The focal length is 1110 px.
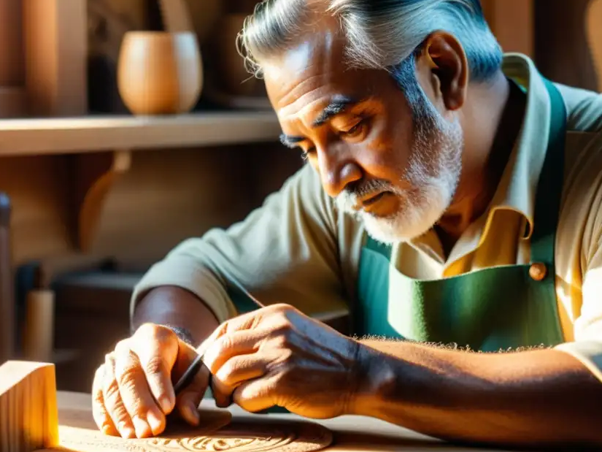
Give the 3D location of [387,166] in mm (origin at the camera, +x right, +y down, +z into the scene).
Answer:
(146, -99, 1869)

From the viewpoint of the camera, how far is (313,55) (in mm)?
1855

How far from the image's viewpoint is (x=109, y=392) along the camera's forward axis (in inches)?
64.5

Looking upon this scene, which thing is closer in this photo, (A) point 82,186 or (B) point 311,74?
(B) point 311,74

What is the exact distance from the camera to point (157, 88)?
271 cm

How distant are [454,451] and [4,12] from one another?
166cm

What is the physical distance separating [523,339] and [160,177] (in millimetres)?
1411

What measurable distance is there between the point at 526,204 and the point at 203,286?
654 mm

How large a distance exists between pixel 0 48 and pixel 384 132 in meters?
1.18

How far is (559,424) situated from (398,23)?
734 millimetres

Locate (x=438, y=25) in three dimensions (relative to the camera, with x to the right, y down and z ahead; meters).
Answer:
(0.24, -0.35, 1.93)

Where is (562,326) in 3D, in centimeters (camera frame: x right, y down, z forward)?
(46, 18, 196)

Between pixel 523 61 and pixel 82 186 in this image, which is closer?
pixel 523 61

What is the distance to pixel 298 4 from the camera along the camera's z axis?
1.91 m

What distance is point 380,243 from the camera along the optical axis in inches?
88.5

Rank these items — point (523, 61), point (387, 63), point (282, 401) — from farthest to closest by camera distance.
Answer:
point (523, 61) → point (387, 63) → point (282, 401)

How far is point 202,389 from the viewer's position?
1654mm

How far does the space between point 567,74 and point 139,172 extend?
1213 millimetres

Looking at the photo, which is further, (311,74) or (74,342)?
(74,342)

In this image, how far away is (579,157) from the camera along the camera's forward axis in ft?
6.39

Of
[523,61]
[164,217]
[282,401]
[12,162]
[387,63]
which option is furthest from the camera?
[164,217]

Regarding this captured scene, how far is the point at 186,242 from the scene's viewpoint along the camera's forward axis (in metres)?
2.39

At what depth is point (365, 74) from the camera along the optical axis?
6.02 ft
